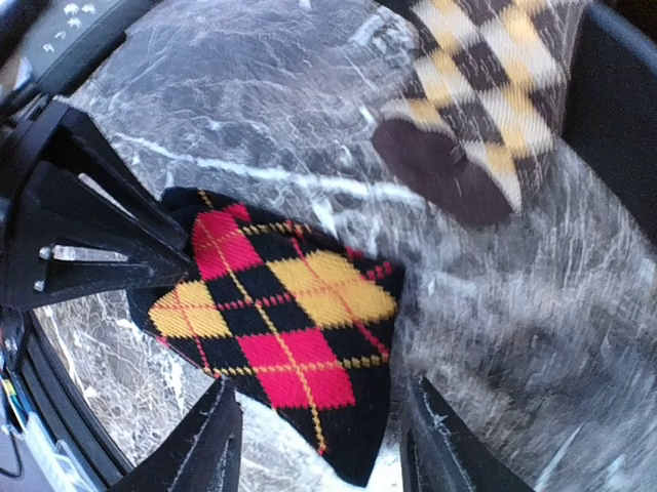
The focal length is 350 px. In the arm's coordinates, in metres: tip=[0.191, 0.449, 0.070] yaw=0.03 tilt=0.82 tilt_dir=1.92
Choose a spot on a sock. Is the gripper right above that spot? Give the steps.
Sock: at (283, 312)
Spot straight below the gripper: (350, 407)
Offset right in the picture ≈ -0.029 m
Offset up in the picture ≈ 0.039 m
Picture right, in the arm's axes = (cos(yaw), sin(yaw)) = (cos(0.03), sin(0.03)) = (1.000, 0.030)
Picture up, in the arm's axes = (-sin(yaw), cos(yaw)) = (-0.030, 1.000)
Move = offset right · picture right + offset up · picture up = -0.029 · (1.000, 0.030) + 0.039 · (-0.030, 1.000) = (-0.030, 0.038) m
Goal = tip + move = (0.191, 0.449) + (-0.030, 0.038) = (0.161, 0.487) m
Distance to move = √((-0.030)² + 0.038²) = 0.048 m
Lined up (within 0.02 m)? 0.048 ≥ 0.02, so no
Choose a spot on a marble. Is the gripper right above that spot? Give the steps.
Marble: at (249, 99)
Spot straight below the gripper: (350, 407)
Offset right in the picture ≈ -0.056 m
Offset up in the picture ≈ 0.165 m
Picture right, in the arm's axes = (cos(yaw), sin(yaw)) = (cos(0.03), sin(0.03)) = (1.000, 0.030)
Picture up, in the arm's axes = (-sin(yaw), cos(yaw)) = (-0.030, 1.000)
Move = offset right · picture right + offset up · picture up = -0.056 · (1.000, 0.030) + 0.165 · (-0.030, 1.000) = (-0.061, 0.163) m
Goal = tip + move = (0.191, 0.449) + (-0.061, 0.163) = (0.130, 0.612) m
Distance to move = √((-0.061)² + 0.163²) = 0.174 m
Lined up (within 0.02 m)? 0.174 ≥ 0.02, so no
